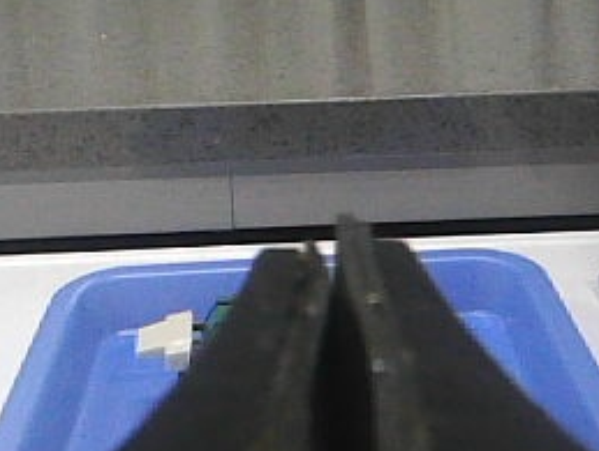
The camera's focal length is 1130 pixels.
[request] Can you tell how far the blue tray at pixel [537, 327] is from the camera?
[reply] 579 mm.
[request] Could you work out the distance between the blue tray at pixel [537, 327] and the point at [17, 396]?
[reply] 251 mm.
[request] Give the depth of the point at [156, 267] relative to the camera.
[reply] 644 mm.
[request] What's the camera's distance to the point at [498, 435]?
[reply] 80 mm.
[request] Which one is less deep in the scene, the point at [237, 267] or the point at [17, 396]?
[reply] The point at [17, 396].
